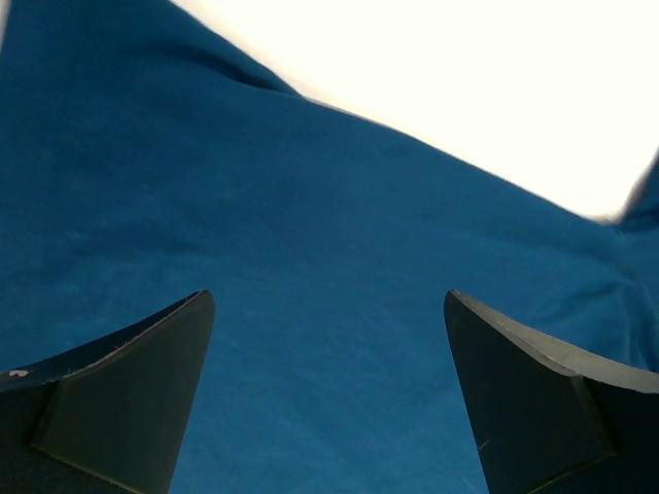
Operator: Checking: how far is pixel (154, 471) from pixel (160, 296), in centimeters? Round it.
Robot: 12 cm
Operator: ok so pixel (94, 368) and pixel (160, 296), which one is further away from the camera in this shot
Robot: pixel (160, 296)
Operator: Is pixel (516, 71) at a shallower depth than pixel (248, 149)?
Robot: no
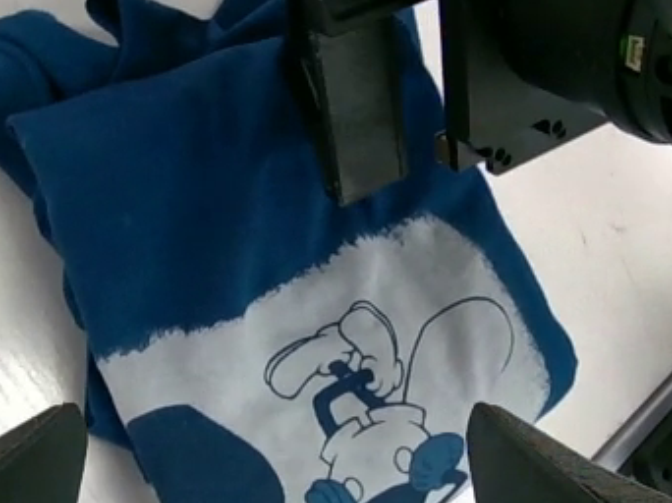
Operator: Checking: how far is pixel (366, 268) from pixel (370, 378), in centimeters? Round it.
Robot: 4 cm
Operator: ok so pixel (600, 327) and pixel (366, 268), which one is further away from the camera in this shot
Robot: pixel (600, 327)
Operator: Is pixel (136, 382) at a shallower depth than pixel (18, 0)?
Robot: yes
